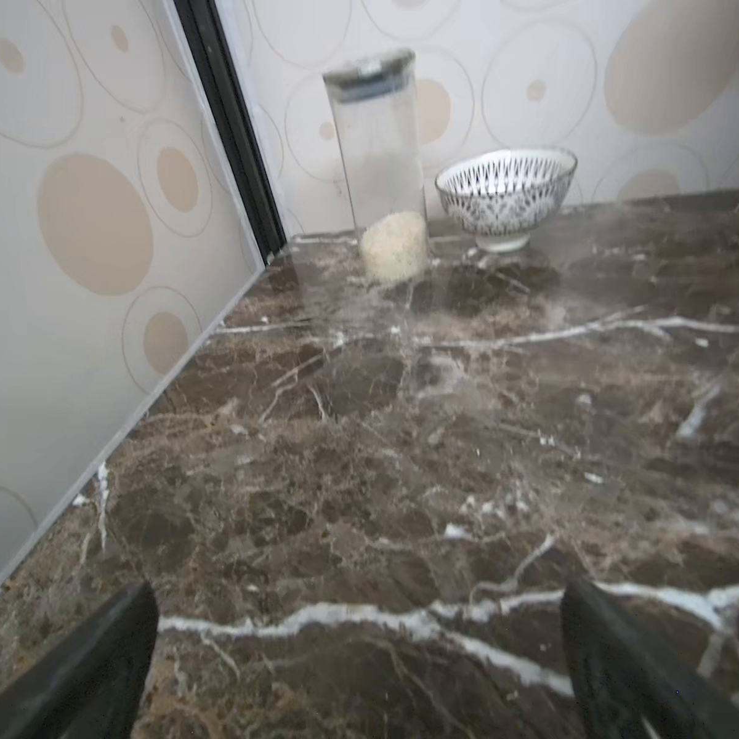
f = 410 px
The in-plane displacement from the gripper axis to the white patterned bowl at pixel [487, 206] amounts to 10.2 cm right and 4.8 cm up.
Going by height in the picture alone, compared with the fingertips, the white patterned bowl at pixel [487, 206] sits higher.
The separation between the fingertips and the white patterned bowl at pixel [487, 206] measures 30.1 cm.
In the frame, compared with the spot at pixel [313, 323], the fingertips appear lower.
